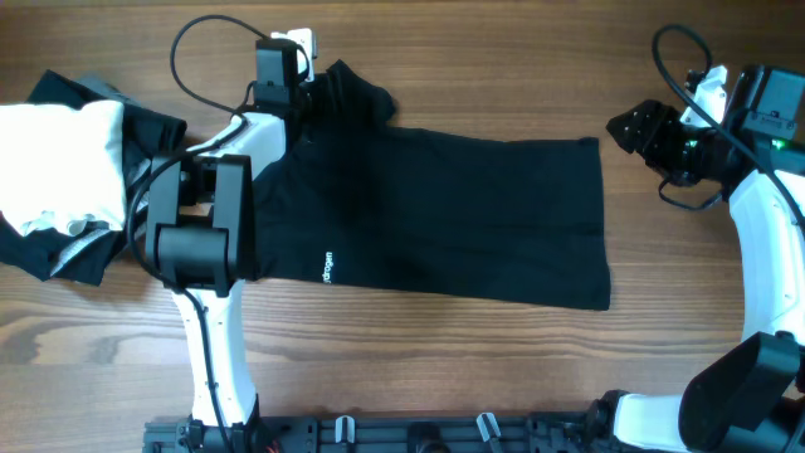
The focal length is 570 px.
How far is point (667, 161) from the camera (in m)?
0.694
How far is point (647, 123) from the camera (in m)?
0.699
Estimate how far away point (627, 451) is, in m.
0.737
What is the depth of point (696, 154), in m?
0.654
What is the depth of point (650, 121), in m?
0.699
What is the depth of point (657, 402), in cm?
60.0
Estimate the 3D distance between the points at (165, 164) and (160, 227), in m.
0.062
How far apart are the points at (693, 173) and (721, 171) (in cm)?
9.7
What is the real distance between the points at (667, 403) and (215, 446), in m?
0.507
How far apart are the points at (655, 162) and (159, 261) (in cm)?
57.3
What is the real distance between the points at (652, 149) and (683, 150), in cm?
3.5
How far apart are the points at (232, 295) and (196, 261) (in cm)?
5.6
